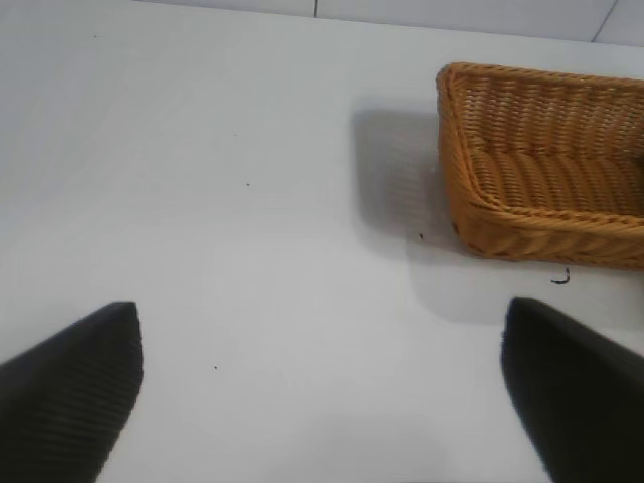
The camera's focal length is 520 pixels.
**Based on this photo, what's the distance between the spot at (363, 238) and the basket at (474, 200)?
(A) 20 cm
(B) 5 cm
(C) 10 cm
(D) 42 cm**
C

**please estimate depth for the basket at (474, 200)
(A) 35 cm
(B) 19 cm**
A

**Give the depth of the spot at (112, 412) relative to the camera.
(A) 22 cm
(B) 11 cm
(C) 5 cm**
B

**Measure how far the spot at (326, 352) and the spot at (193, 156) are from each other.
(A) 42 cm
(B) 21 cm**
B

